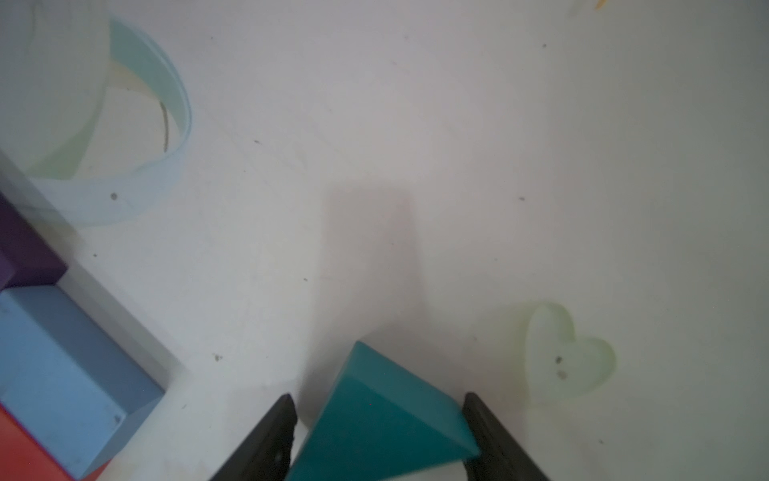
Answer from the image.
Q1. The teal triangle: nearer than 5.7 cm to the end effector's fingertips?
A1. yes

